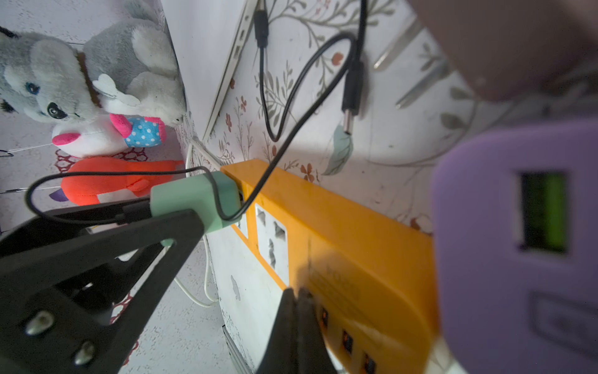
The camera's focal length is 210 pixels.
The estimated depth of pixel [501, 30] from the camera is 34 mm.
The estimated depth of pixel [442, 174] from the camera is 41 mm.
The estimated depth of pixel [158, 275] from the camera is 104 mm.
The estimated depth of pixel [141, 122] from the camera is 477 mm.
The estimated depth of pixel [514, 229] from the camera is 34 mm.
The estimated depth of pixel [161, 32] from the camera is 339 mm.
